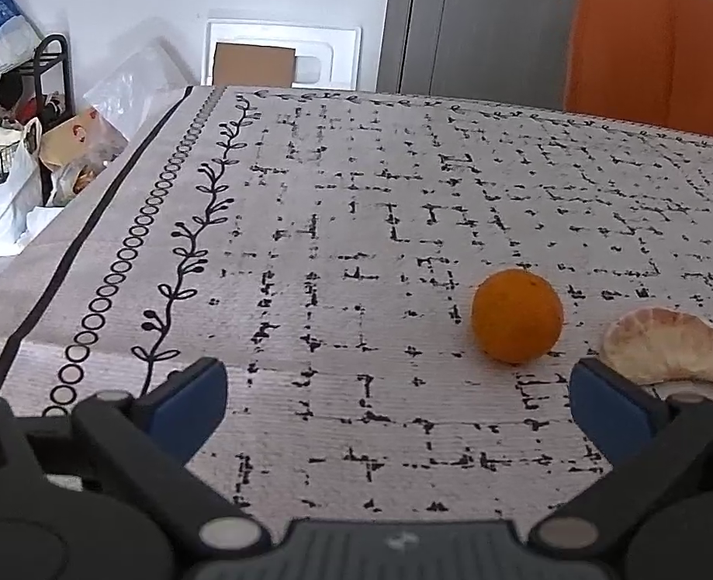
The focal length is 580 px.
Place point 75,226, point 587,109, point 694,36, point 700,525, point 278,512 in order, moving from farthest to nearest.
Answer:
point 694,36 → point 587,109 → point 75,226 → point 278,512 → point 700,525

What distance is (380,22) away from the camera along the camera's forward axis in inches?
62.15

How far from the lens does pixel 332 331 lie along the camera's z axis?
25.1 centimetres

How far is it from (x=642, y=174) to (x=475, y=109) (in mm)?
166

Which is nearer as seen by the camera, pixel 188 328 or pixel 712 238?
pixel 188 328

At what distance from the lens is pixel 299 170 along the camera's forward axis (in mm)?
374

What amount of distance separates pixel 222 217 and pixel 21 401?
0.161 meters

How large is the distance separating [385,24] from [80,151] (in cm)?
96.9

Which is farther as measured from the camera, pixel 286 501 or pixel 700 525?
pixel 286 501

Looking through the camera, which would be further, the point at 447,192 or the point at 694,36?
the point at 694,36

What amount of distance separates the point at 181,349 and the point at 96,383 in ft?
0.130

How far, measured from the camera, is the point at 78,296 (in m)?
0.251

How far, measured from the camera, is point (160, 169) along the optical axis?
0.354 metres

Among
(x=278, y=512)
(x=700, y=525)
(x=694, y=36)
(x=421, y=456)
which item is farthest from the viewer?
(x=694, y=36)

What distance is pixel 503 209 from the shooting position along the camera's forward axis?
0.354m

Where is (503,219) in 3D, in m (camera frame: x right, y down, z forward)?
(0.090, -0.043, 0.343)

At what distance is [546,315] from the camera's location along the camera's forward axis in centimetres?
23.3

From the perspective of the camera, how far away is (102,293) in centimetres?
25.3

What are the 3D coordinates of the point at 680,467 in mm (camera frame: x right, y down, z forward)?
(45, 26, 70)

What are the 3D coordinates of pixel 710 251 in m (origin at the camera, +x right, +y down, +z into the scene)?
(0.236, -0.020, 0.334)

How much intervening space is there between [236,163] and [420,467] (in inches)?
9.78

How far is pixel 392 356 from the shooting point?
244 millimetres

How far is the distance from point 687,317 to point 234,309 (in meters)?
0.215
